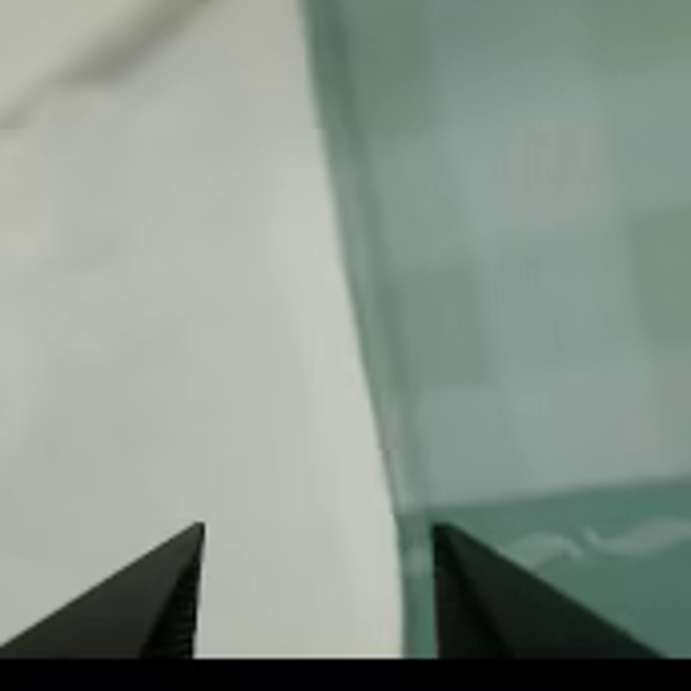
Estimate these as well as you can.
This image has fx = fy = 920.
Q: i need the depth for the point at (632, 182)
(Unit: inches) Roughly is fine.
A: 10 inches
Q: i need the depth for the point at (584, 138)
(Unit: inches) Roughly is fine.
A: 10 inches
Q: i need the depth for the point at (560, 628)
(Unit: inches) Roughly is fine.
A: 6 inches
Q: i need the depth for the point at (66, 383)
(Unit: inches) Roughly is fine.
A: 14 inches
Q: i need the depth for the point at (259, 596)
(Unit: inches) Roughly is fine.
A: 14 inches
Q: i need the depth for the point at (455, 287)
(Unit: inches) Roughly is fine.
A: 11 inches
Q: Estimate the camera's range to the point at (231, 351). (Unit: inches) Roughly is fine.
A: 13 inches
Q: Could you work out the distance between the point at (66, 383) and the point at (455, 287), in inches? Roughly is fine.
A: 7 inches
